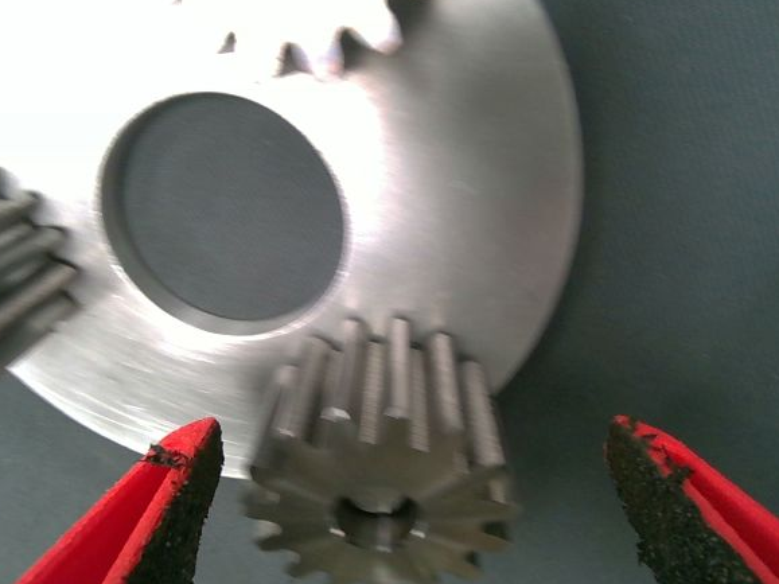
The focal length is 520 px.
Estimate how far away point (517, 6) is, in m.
0.083
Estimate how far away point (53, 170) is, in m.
0.099
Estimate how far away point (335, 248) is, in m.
0.110
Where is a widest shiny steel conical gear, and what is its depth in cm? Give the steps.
Location: (380, 464)
Edge pixels: (264, 438), (507, 479)
Apparent size = √((507 - 264)² + (479 - 438)²) = 246 px
Real size ≈ 4.2 cm
Distance from the camera = focal length · real size / apparent size = 520 · 4.2 / 246 = 8.9 cm
